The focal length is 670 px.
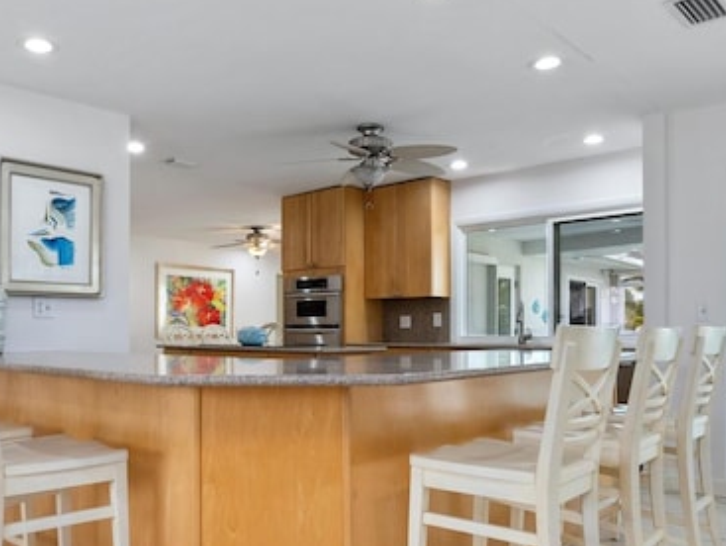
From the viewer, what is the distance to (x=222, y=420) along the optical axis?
192 centimetres

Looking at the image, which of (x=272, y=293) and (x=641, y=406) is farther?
(x=272, y=293)

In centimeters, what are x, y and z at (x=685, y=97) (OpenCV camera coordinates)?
(187, -102, 437)

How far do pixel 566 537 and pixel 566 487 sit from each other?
4.02ft

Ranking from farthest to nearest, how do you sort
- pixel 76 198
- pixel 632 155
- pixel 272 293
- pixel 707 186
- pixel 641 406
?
1. pixel 272 293
2. pixel 632 155
3. pixel 707 186
4. pixel 76 198
5. pixel 641 406

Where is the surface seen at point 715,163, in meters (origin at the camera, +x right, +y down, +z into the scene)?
(2.11, -0.65, 4.50)

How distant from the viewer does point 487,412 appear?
106 inches

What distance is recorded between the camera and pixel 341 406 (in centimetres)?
196

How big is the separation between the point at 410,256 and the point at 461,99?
2.25 meters

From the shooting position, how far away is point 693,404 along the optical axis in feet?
9.41

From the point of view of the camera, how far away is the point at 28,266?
3.54 metres

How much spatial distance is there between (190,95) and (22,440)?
2337 millimetres

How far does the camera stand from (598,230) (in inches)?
236

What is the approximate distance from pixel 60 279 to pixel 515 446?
8.90ft

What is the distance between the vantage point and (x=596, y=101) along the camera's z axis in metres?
4.40

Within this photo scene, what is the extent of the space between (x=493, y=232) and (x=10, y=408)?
15.5 ft

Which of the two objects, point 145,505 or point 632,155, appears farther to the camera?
point 632,155

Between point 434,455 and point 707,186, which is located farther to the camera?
point 707,186

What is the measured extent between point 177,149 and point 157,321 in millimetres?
4601

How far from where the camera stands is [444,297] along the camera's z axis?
251 inches

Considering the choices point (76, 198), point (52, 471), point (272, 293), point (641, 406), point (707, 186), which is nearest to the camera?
point (52, 471)

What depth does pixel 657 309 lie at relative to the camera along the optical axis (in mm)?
4604

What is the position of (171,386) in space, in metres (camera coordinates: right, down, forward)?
(-0.59, 0.35, 1.96)
